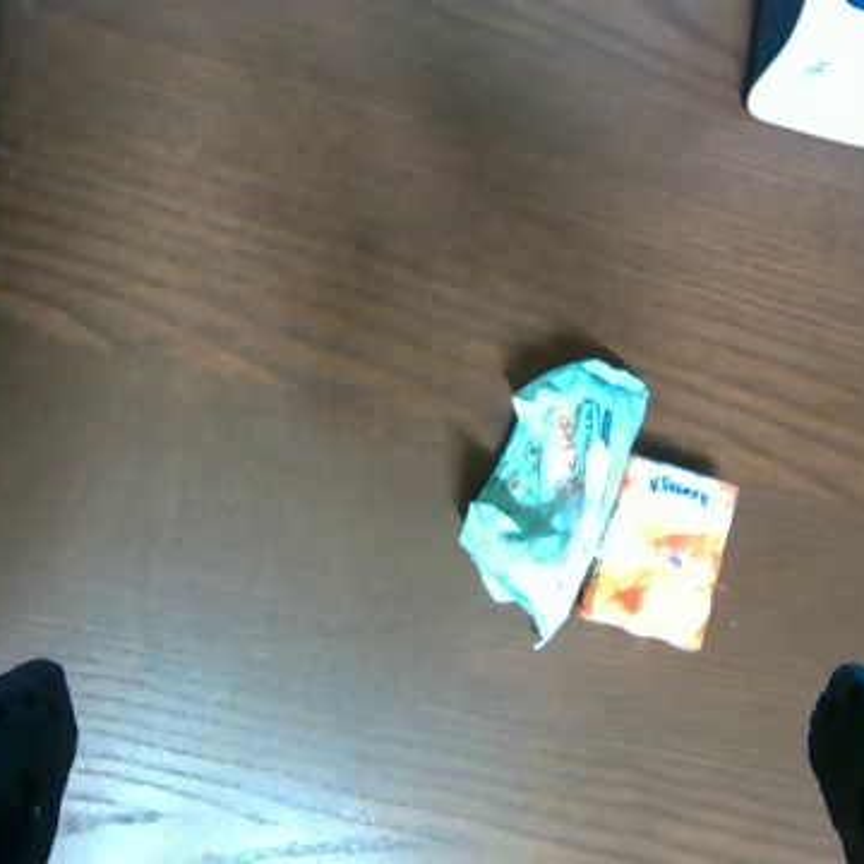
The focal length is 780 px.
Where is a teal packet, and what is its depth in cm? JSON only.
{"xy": [531, 538], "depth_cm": 31.4}
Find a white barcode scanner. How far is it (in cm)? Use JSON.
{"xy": [860, 61], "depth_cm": 35.6}
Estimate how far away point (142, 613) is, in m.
0.32
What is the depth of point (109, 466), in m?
0.33
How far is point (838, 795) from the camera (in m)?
0.09
